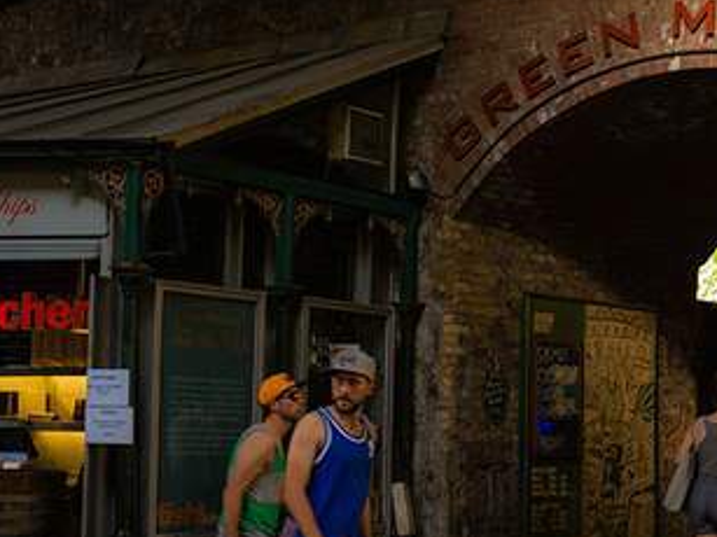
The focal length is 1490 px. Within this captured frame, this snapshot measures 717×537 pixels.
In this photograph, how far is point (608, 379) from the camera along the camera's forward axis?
1331 centimetres

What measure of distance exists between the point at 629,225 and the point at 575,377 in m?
1.50

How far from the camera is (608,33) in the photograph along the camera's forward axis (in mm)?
10605

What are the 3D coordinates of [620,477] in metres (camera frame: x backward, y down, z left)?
(-13.40, 1.90, -2.38)

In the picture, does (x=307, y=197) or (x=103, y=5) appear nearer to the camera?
(x=307, y=197)

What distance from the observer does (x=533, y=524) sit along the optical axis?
12.2 m

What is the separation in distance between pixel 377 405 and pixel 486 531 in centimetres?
146

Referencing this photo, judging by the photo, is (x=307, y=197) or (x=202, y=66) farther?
(x=202, y=66)

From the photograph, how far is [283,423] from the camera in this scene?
773 centimetres

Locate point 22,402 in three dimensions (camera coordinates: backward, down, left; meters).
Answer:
(-12.78, 1.14, 2.82)

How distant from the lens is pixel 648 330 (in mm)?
14031

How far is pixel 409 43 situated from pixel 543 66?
112 cm

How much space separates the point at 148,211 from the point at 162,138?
467mm

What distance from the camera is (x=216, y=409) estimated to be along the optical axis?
9.67 m

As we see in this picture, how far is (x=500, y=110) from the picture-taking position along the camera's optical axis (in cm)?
1114

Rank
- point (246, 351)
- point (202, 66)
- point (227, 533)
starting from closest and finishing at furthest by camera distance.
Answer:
1. point (227, 533)
2. point (246, 351)
3. point (202, 66)

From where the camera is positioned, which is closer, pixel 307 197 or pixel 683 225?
pixel 307 197

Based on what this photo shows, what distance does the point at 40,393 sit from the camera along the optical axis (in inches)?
501

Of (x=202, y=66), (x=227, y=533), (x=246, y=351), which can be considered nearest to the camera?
(x=227, y=533)

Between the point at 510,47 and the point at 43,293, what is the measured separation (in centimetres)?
469

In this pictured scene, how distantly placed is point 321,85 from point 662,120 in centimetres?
273

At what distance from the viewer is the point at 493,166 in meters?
11.2

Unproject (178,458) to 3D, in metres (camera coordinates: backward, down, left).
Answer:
(-9.40, 1.19, 1.12)
